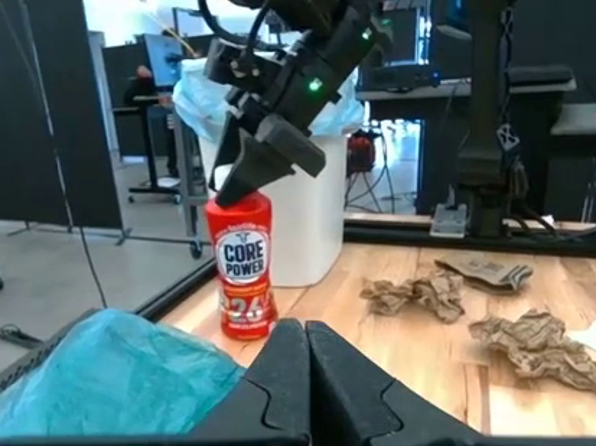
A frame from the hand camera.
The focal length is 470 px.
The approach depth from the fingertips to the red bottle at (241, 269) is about 34.0 centimeters.
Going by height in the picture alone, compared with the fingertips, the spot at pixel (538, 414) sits lower.
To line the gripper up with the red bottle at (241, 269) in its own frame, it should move 3.9 centimeters left and 10.9 centimeters down.
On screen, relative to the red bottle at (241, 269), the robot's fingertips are lower.
